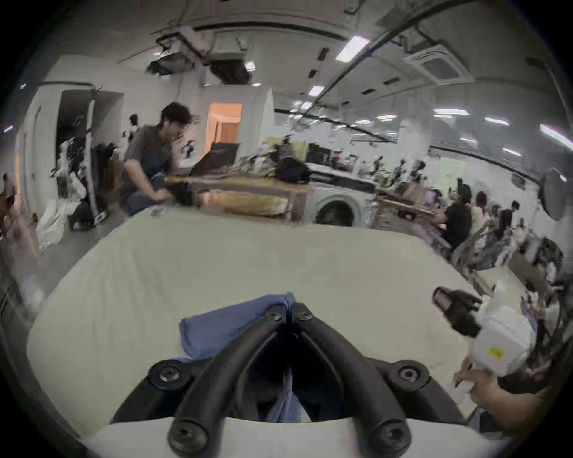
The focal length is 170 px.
How far does the camera sit from the spot at (371, 208)?
(A) 216.1 centimeters
(B) 338.1 centimeters
(C) 138.1 centimeters
(D) 529.2 centimeters
C
Give an estimate of the distance between the spot at (240, 348) and the spot at (291, 178).
(A) 362.9 centimeters
(B) 166.2 centimeters
(C) 245.6 centimeters
(D) 112.4 centimeters
D
What's the z-distance of the spot at (370, 285) from the camera?
(A) 114.9 centimeters
(B) 56.8 centimeters
B
For the spot at (240, 348) and the spot at (173, 357), whose distance to the camera is larger?
(A) the spot at (173, 357)
(B) the spot at (240, 348)
A
